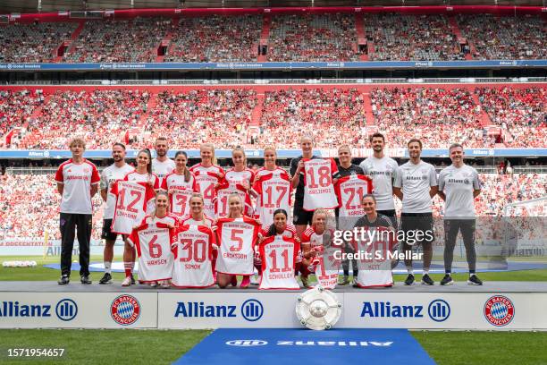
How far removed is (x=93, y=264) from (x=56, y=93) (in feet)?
89.4

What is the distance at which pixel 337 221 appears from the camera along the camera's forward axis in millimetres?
7805

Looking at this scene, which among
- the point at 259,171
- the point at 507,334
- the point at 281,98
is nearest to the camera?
the point at 507,334

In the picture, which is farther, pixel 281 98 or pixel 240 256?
pixel 281 98

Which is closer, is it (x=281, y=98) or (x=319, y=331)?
(x=319, y=331)

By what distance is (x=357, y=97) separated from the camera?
4062cm

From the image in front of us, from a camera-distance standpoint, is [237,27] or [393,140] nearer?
[393,140]

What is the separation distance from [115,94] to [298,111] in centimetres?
1314

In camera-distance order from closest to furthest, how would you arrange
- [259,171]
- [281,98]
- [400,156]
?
[259,171] → [400,156] → [281,98]

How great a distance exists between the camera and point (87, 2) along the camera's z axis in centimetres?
4625

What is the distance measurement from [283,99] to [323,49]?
545 centimetres

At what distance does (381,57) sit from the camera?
42031 mm

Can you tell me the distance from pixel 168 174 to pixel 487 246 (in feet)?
17.2

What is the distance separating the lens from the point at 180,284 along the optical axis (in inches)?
317

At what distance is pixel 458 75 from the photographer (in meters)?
41.9

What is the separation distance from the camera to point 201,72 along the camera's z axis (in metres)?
43.0

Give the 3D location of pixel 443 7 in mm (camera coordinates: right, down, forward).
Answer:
(13219, -13566, 46375)

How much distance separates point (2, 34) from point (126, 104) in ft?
43.9

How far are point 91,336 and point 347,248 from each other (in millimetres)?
3334

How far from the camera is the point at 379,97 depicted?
4050 centimetres

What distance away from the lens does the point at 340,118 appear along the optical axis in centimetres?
3844

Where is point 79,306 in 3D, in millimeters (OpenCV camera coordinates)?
(-2489, 1592, 7684)

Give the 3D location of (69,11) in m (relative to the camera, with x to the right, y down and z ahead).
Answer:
(-16.28, -13.65, 47.62)
